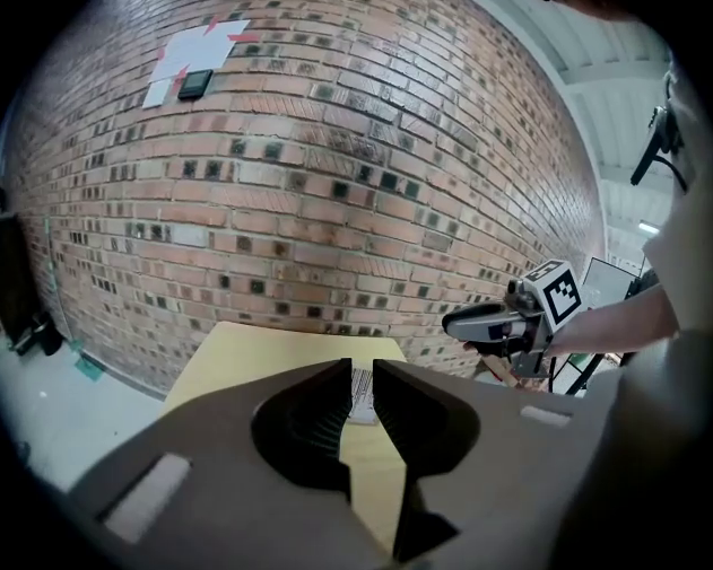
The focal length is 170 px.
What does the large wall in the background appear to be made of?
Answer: Brick
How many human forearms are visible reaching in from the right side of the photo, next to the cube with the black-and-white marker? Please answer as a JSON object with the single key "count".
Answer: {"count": 1}
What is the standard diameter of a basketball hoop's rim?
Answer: The rim of a standard basketball hoop has an inner diameter of 18 inches, or about 46 centimetres.
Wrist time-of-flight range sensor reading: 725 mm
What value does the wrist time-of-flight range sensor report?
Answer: 725 mm
How far does the spot at (361, 394) lie from the point of view of this shot, in m? Tell me briefly.
Answer: The depth at the spot at (361, 394) is 0.312 m.
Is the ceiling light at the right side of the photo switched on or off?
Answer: Switched on
